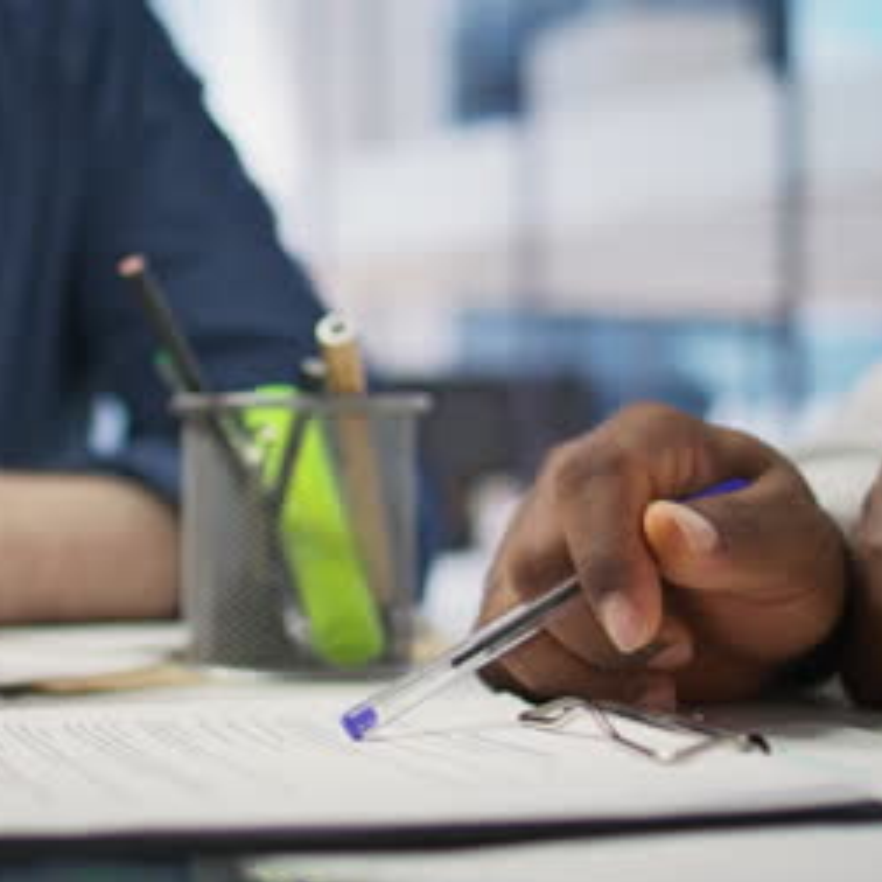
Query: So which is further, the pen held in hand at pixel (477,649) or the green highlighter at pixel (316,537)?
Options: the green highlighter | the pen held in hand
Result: the green highlighter
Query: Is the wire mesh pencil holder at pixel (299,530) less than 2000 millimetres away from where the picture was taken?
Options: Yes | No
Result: Yes
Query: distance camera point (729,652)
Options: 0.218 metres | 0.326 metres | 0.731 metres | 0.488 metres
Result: 0.731 metres
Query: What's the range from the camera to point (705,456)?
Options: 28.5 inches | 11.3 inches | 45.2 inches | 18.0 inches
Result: 28.5 inches
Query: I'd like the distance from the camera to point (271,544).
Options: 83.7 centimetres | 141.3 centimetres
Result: 83.7 centimetres
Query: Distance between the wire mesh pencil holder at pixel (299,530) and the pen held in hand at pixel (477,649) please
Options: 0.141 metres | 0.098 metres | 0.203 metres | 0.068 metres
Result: 0.141 metres
